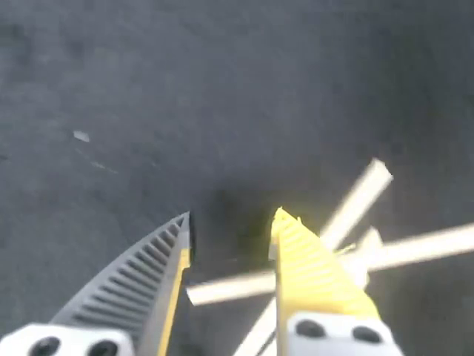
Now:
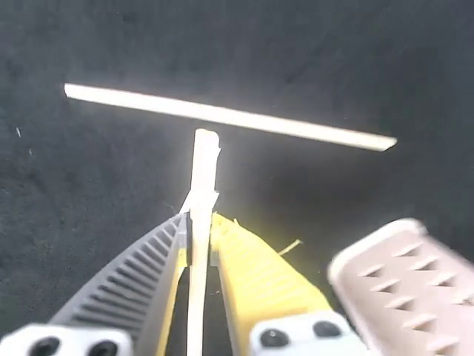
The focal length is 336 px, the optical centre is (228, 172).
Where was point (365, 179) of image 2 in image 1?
out of view
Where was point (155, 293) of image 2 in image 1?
on the gripper
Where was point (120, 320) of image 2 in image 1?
on the gripper
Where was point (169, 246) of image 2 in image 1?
on the gripper
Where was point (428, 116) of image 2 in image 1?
out of view
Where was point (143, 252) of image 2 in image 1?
on the gripper
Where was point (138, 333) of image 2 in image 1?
on the gripper
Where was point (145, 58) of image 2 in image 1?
out of view
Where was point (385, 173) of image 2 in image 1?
out of view
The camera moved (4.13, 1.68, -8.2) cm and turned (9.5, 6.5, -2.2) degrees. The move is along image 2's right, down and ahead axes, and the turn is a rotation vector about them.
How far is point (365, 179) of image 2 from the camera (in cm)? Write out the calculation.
Same point in image 1: out of view, so can't triangulate
Estimated depth ≈ 23.8 cm
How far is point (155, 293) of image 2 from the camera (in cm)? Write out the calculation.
Same point in image 1: it moves with the camera, so can't triangulate
Estimated depth ≈ 8.9 cm
